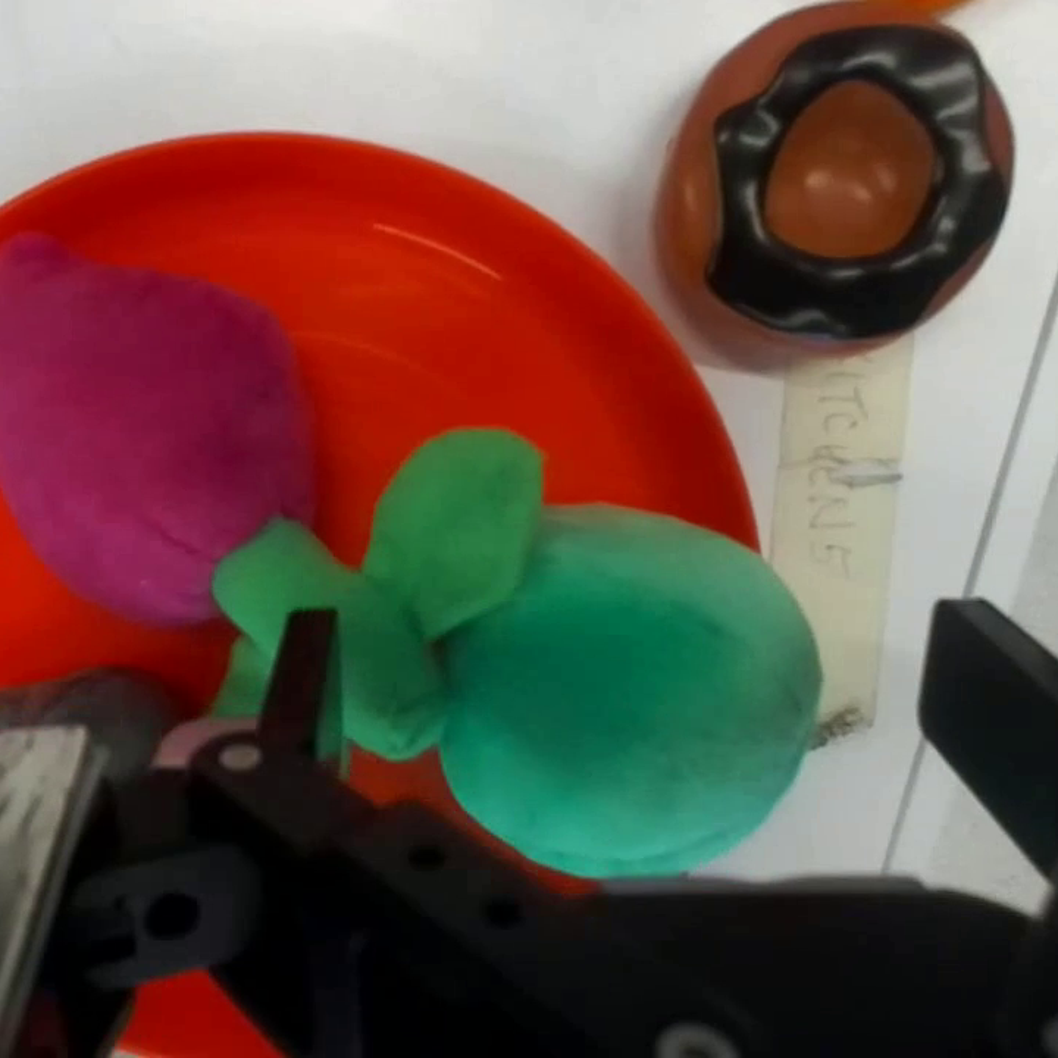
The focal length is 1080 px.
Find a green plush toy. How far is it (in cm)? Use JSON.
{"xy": [578, 644], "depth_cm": 16.7}
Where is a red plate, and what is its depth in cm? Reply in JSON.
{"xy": [466, 325], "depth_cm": 21.5}
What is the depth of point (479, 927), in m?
0.083
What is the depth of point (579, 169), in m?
0.213
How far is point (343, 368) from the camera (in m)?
0.217
